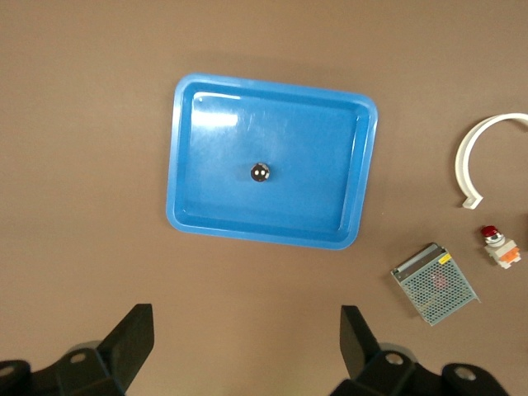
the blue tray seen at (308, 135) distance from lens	556 millimetres
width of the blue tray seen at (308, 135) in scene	331 millimetres
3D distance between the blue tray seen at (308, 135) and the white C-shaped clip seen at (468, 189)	295 millimetres
